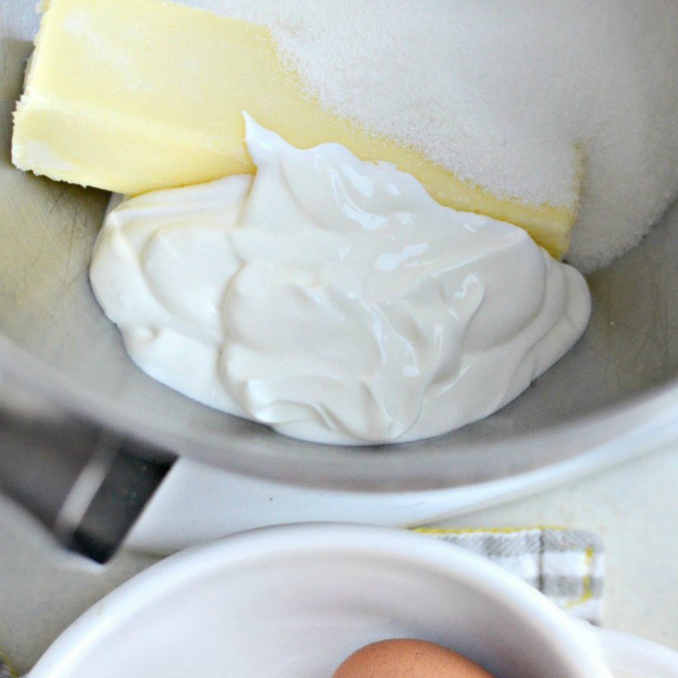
For this image, determine the depth of the white sour cream dollop.
Roughly 13.0 inches from the viewpoint.
Looking at this photo, what's the depth of the granulated sugar?
14.4 inches.
the camera and pixel <405, 188> less than 30 inches apart? Reply YES or NO.
YES.
Tell me the distance between the white sour cream dollop near <334, 298> and pixel <405, 188>.
The distance is about 1.2 inches.
How far is the stick of butter from me, looking through this camera?
The stick of butter sits about 13.2 inches away.
what is distance of pixel <2, 293> to the camera
Somewhere near 12.3 inches.
depth of pixel <422, 207>
About 13.4 inches from the camera.
What's the distance to pixel <71, 115> from the camera position?
I'd say 12.8 inches.
